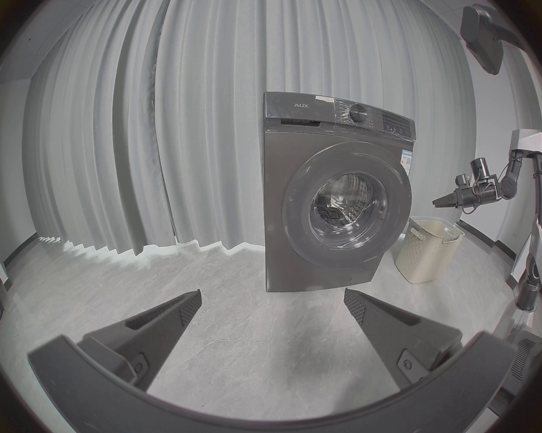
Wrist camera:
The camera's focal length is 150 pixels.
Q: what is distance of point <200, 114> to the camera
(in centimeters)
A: Close to 78.8 cm.
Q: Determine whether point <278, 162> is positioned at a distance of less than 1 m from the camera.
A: Yes
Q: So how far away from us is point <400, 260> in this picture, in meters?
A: Roughly 0.808 m.
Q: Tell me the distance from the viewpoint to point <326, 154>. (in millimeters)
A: I'd say 459 mm.
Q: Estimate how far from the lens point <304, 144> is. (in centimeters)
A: Roughly 44.3 cm from the viewpoint.
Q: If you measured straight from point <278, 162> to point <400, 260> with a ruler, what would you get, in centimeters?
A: Best guess: 101.1 cm.
